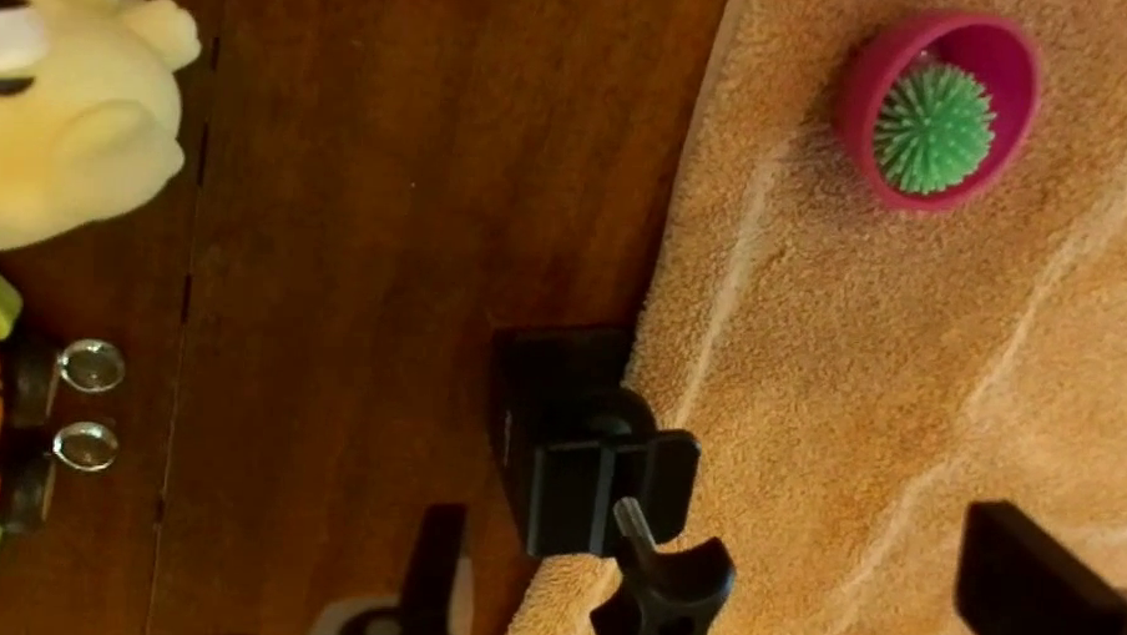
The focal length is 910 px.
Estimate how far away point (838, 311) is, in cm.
35.1
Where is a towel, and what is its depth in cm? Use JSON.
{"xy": [1055, 348], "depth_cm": 39.0}
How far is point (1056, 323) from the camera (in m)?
0.382
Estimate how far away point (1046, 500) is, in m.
0.446
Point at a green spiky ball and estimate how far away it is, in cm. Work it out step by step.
Pixel: (933, 127)
Edges: (874, 148), (990, 109)
Span in pixels = √((990 - 874)² + (148 - 109)²) = 122 px
Real span ≈ 3.5 cm
Distance from the camera = focal length × real span / span in pixels = 910 × 3.5 / 122 = 26.1 cm
